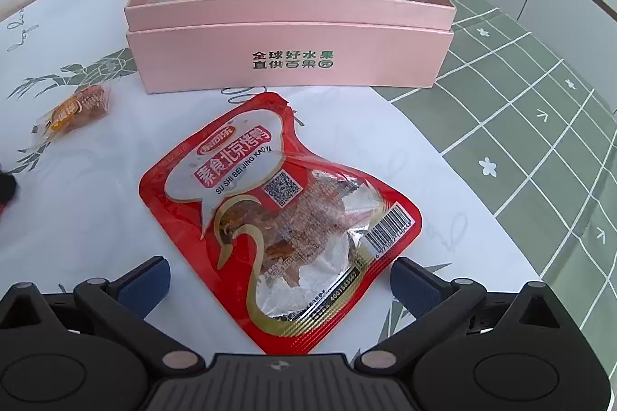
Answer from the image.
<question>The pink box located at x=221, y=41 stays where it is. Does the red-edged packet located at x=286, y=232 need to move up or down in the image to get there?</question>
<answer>Up.</answer>
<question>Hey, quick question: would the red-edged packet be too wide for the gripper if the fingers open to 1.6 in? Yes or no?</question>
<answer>Yes.</answer>
